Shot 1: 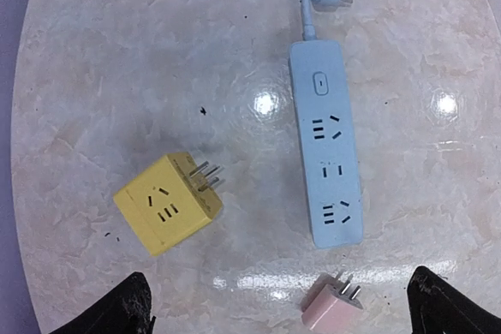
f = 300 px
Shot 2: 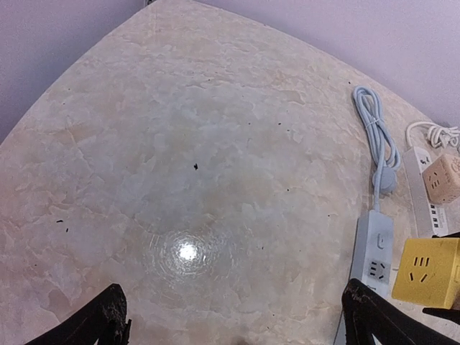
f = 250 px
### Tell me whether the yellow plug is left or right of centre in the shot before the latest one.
Left

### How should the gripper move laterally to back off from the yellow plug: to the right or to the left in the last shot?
Left

